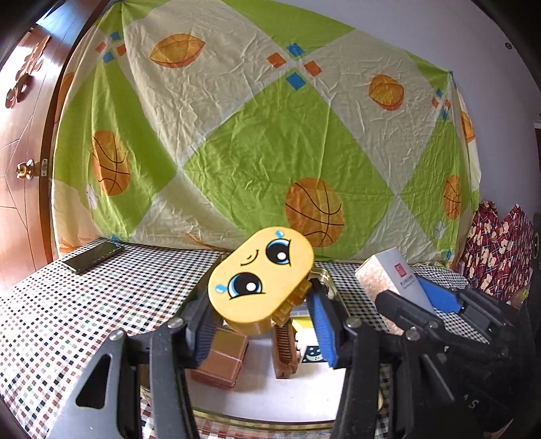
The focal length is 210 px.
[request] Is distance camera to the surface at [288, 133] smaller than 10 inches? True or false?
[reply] False
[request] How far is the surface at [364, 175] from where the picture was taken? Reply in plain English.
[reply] 17.9 inches.
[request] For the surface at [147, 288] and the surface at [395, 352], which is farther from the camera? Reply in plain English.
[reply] The surface at [147, 288] is farther.
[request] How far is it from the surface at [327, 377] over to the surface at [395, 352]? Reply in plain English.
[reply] roughly 6.2 inches
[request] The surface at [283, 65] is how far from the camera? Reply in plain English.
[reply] The depth is 14.4 inches.
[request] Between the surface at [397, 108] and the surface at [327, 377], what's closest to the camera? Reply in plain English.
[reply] That would be the surface at [327, 377].
